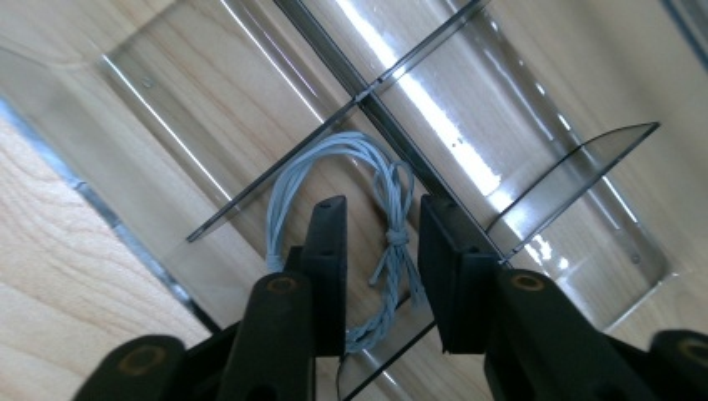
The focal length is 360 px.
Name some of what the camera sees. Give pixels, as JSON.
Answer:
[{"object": "clear plastic divided organizer", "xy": [576, 157]}]

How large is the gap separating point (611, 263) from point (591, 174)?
4.7cm

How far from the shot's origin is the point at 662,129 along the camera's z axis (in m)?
0.131

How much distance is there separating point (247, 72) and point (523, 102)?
0.305ft

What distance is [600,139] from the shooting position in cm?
12.5

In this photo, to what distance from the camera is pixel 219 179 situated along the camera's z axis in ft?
0.378

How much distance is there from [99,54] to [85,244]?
0.058 m

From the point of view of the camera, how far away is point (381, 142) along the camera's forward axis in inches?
4.62

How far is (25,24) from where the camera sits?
0.106 meters

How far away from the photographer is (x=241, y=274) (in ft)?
0.387

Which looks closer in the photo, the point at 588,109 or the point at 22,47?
the point at 22,47

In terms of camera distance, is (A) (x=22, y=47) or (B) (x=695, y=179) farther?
(B) (x=695, y=179)

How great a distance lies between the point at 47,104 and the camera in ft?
0.355

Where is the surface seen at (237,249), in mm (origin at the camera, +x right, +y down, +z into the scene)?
(-37, 16, 117)

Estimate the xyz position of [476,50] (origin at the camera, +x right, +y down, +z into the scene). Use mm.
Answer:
(42, -50, 122)

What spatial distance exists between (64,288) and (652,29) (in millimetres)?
215

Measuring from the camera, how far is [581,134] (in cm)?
12.8
